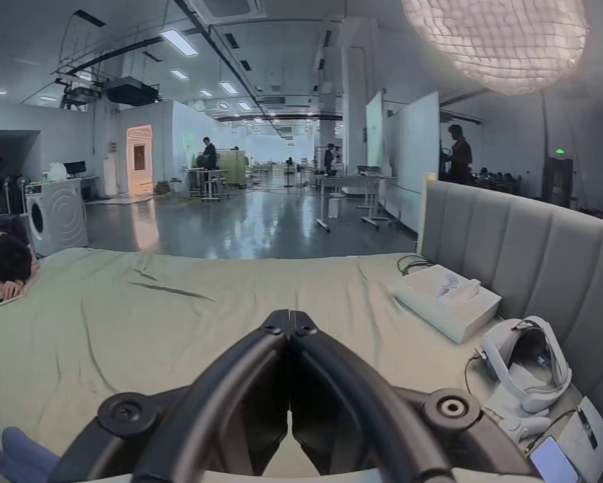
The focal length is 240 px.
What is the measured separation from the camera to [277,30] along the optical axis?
4632mm

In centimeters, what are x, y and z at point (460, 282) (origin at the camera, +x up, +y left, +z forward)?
(-13.8, -48.8, 62.3)

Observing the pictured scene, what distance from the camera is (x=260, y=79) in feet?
21.07

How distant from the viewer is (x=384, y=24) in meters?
4.28

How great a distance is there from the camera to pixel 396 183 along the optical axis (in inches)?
141.53

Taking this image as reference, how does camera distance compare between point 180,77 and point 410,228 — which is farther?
point 180,77

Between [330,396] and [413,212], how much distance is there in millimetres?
3373

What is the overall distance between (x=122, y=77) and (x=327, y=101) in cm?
615.5

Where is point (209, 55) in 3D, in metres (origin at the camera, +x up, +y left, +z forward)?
(5.171, 2.548, 4.909)

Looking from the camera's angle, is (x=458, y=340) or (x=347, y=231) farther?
(x=347, y=231)

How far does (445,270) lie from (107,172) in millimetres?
8226

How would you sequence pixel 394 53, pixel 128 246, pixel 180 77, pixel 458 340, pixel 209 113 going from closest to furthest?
pixel 458 340, pixel 128 246, pixel 394 53, pixel 180 77, pixel 209 113

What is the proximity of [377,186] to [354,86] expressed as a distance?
3.36 m

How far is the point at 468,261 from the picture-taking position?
2.332 ft

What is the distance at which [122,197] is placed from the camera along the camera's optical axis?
5.55 metres

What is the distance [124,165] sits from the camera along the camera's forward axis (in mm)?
5844

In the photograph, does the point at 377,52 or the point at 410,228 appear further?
the point at 377,52

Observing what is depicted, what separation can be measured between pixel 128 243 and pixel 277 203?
10.248ft

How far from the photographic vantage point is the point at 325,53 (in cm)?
537.4

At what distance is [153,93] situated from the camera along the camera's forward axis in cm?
521.6

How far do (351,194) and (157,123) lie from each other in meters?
6.11

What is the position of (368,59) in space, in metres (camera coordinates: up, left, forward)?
(4.626, -1.847, 4.753)

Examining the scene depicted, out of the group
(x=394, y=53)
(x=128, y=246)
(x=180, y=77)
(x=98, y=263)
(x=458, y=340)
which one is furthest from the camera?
(x=180, y=77)
